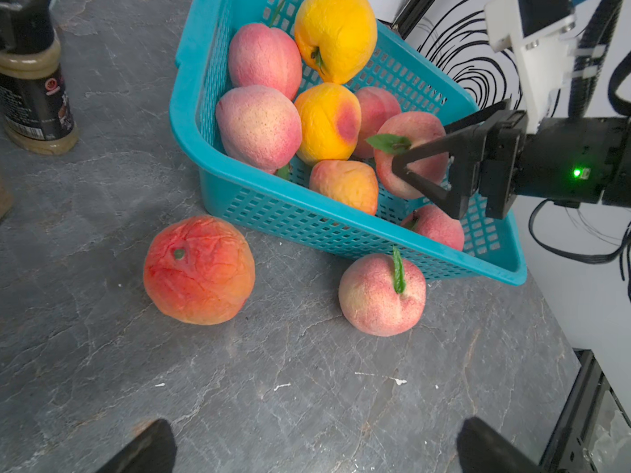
**Question:** Seen from the camera, is the motion left or right when the hand shifts sideways from where the dark spice bottle at x=23, y=84 is to where the green leaf at x=389, y=144 is?
**Answer:** right

**Question:** Is it false that the green leaf at x=389, y=144 is closer to the camera than the dark spice bottle at x=23, y=84?
**Answer:** yes

**Question:** Reading this photo left to right like a line of text, which comes first, the green leaf at x=389, y=144 or the dark spice bottle at x=23, y=84?
**Answer:** the dark spice bottle

**Question:** Sorting objects by depth in ascending order, with depth measured from the camera, which comes last, the dark spice bottle at x=23, y=84 or the green leaf at x=389, y=144?
**Answer:** the green leaf

**Question:** Which side of the image is free of the teal basket at x=186, y=130, left or right?
**Answer:** right

